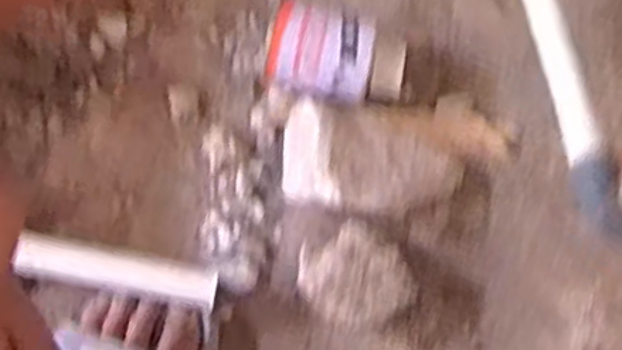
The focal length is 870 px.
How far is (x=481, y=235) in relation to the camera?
0.689m

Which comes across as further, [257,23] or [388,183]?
[257,23]

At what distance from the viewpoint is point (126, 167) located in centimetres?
71.7

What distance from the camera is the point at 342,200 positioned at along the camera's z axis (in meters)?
0.636

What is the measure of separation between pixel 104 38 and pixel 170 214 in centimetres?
15.6

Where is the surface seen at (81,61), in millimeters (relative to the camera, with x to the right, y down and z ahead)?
(-187, -93, 722)

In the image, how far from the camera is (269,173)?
0.702 metres

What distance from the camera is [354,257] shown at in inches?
25.31

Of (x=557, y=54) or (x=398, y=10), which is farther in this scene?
(x=398, y=10)

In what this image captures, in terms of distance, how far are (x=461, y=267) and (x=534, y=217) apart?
0.072 meters

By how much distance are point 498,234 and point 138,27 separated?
34.0 cm

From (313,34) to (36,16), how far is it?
0.758 feet

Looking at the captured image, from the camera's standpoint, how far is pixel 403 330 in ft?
2.215

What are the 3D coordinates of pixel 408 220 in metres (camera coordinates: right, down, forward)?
(0.079, 0.037, 0.701)

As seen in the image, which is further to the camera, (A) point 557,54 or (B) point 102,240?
(B) point 102,240

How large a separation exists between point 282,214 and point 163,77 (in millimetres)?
150

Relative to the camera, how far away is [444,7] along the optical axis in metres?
0.720

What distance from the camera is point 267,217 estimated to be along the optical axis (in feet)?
2.280

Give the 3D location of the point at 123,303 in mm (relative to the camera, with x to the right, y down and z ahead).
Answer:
(-139, 96, 661)

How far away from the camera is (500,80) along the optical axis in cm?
70.8

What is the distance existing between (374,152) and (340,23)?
0.101 meters
